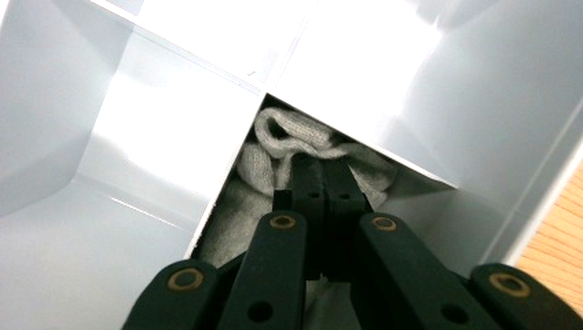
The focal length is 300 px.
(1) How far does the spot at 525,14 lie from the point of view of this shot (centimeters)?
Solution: 8.9
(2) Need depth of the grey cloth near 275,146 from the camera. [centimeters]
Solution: 9.7
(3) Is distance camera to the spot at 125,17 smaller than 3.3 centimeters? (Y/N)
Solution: N
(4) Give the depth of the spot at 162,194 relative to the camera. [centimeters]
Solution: 13.3
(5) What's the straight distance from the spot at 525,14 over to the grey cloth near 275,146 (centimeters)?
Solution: 8.5
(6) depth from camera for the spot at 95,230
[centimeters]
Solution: 11.2
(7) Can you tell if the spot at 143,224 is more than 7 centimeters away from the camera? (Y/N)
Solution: Y
